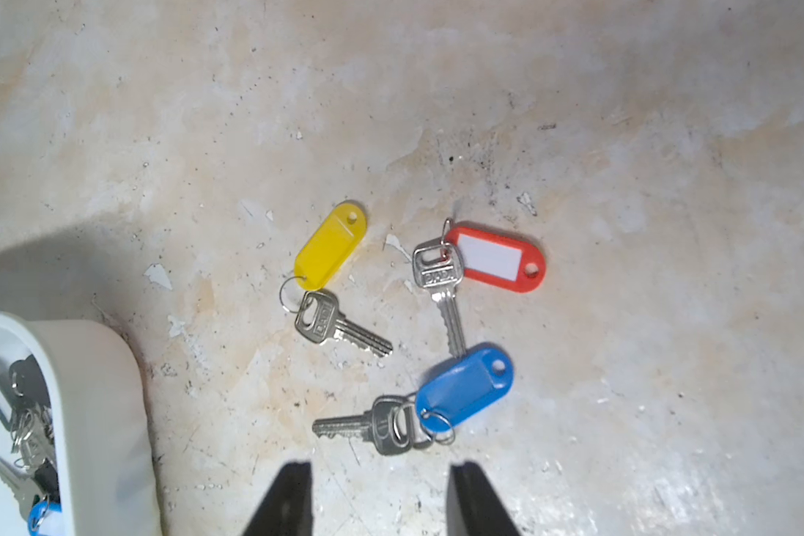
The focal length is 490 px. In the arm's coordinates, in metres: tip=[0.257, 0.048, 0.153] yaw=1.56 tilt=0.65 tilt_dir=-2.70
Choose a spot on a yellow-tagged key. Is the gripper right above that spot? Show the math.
Yellow-tagged key: pixel (341, 231)
Going straight down, the gripper lands at: (458, 366)
Gap right in the image ≈ -0.058 m
Gap up in the image ≈ 0.059 m
Image right, in the arm's axes = (cos(yaw), sin(yaw)) = (cos(1.56), sin(1.56)) = (0.011, 1.000)
Image up, in the arm's axes = (-sin(yaw), cos(yaw)) = (-1.000, 0.011)
Move = gap right × image right + gap up × image up = -0.058 × (0.011, 1.000) + 0.059 × (-1.000, 0.011) = (-0.060, -0.057) m
New position = tip + move = (0.257, 0.048) + (-0.060, -0.057) = (0.197, -0.009) m
Length of the move = √((-0.060)² + (-0.057)²) = 0.083 m
Lined up (within 0.02 m)? 0.083 ≥ 0.02, so no
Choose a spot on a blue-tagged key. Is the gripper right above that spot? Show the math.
Blue-tagged key: pixel (478, 380)
Going straight down, the gripper lands at: (458, 366)
Gap right in the image ≈ 0.009 m
Gap up in the image ≈ -0.006 m
Image right, in the arm's axes = (cos(yaw), sin(yaw)) = (cos(1.56), sin(1.56)) = (0.011, 1.000)
Image up, in the arm's axes = (-sin(yaw), cos(yaw)) = (-1.000, 0.011)
Move = gap right × image right + gap up × image up = 0.009 × (0.011, 1.000) + (-0.006) × (-1.000, 0.011) = (0.006, 0.009) m
New position = tip + move = (0.257, 0.048) + (0.006, 0.009) = (0.263, 0.057) m
Length of the move = √(0.006² + 0.009²) = 0.011 m
Lined up (within 0.02 m)? 0.011 < 0.02, so yes
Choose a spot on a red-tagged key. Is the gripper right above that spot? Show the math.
Red-tagged key: pixel (502, 259)
Going straight down, the gripper lands at: (458, 366)
Gap right in the image ≈ 0.021 m
Gap up in the image ≈ 0.046 m
Image right, in the arm's axes = (cos(yaw), sin(yaw)) = (cos(1.56), sin(1.56)) = (0.011, 1.000)
Image up, in the arm's axes = (-sin(yaw), cos(yaw)) = (-1.000, 0.011)
Move = gap right × image right + gap up × image up = 0.021 × (0.011, 1.000) + 0.046 × (-1.000, 0.011) = (-0.046, 0.022) m
New position = tip + move = (0.257, 0.048) + (-0.046, 0.022) = (0.211, 0.070) m
Length of the move = √((-0.046)² + 0.022²) = 0.051 m
Lined up (within 0.02 m)? 0.051 ≥ 0.02, so no
